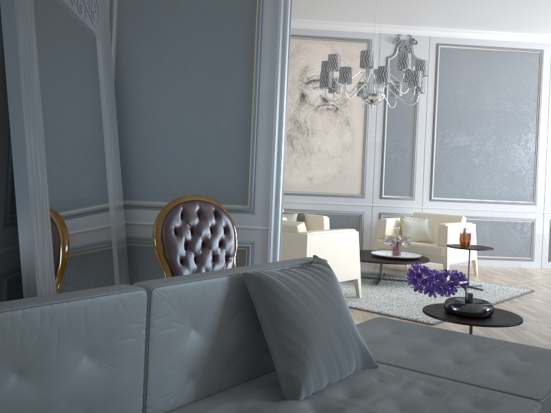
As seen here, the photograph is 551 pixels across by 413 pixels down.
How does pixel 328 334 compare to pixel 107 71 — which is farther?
pixel 107 71

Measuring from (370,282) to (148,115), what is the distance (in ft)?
10.0

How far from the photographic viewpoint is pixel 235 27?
325cm

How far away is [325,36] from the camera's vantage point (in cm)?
690

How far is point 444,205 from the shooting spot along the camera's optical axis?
7085 mm

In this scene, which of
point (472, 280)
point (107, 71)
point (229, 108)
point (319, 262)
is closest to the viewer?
point (319, 262)

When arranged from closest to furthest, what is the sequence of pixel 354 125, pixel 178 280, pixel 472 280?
pixel 178 280, pixel 472 280, pixel 354 125

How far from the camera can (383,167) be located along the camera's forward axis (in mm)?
7004

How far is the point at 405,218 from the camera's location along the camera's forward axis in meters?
6.57

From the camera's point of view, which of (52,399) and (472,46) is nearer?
(52,399)

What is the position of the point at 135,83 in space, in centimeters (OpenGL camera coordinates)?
(-75, 66, -323)

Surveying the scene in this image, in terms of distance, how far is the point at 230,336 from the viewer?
167 centimetres

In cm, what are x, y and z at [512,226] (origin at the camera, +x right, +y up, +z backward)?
(280, -23, -715)

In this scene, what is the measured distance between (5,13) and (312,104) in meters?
5.38

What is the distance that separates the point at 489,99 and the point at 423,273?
5204 millimetres

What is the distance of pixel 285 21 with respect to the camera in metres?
3.27

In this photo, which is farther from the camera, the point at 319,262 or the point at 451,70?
the point at 451,70

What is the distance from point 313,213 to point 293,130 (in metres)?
0.98

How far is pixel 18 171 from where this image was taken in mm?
1751

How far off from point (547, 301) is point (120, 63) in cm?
396

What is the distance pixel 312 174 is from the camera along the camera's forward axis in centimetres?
697

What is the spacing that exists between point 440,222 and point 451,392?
5.00m

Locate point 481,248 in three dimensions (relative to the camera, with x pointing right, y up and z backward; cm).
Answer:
(186, -37, -546)
